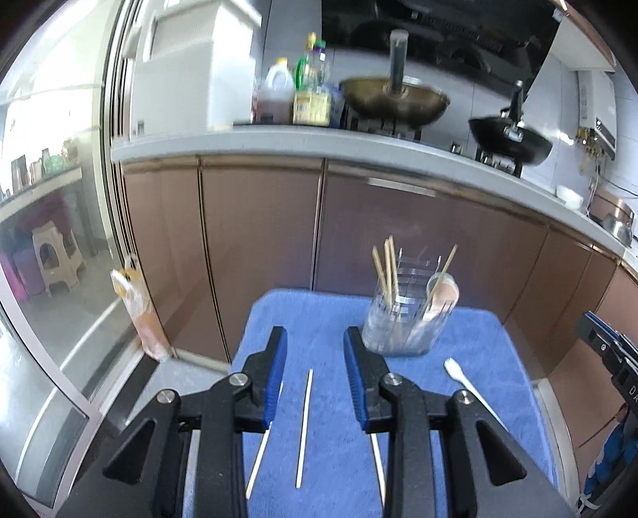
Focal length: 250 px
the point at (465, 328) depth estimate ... 0.472 m
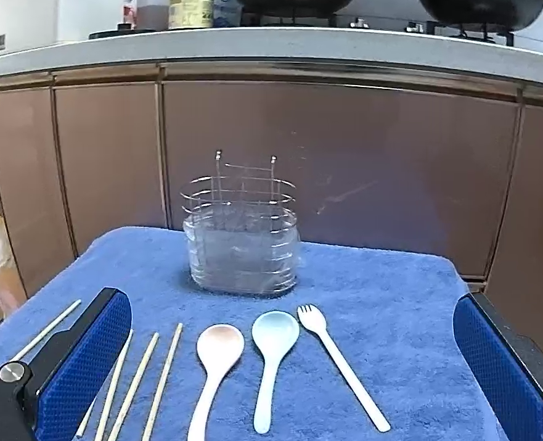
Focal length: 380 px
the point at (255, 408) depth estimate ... 0.328 m
